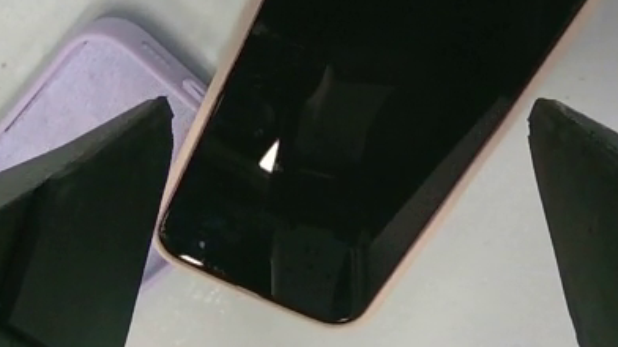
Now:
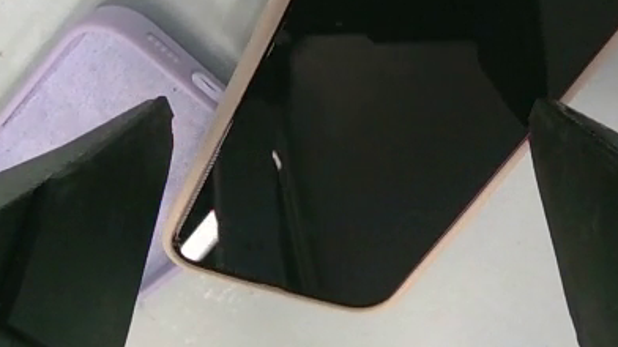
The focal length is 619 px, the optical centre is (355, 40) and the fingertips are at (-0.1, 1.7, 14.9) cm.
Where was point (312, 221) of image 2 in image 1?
[291, 226]
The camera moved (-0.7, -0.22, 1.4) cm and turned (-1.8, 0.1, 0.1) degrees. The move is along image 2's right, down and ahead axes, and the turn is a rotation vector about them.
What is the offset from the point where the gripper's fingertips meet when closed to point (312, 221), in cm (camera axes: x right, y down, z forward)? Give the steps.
Same point in image 1: (291, 226)
Lens distortion: small
With the camera's turn undone = (291, 226) rotated by (1.8, -0.1, -0.1) degrees = (291, 205)
Shift in x = 291 - 312 = -21 px
Pixels from centre = 291 - 355 = -64 px
Depth = (focal length × move right - pixels from centre × move ahead) / shift = (619 × (-0.7) - (-64) × 1.4) / (-21) = (-433.3 - (-89.6)) / (-21) = -343.7 / (-21) = 16.4 cm
Right of the camera = (x - centre x) × depth / focal length = (312 - 355) × 16.4 / 619 = -1.1 cm
Down from the camera = (y - centre y) × depth / focal length = (221 - 40) × 16.4 / 619 = 4.8 cm
Offset = (right, down, depth) - fingertips = (-1.1, 4.8, 16.4) - (-0.1, 1.7, 14.9) = (-1.0, 3.1, 1.5) cm
Between the fingers? no
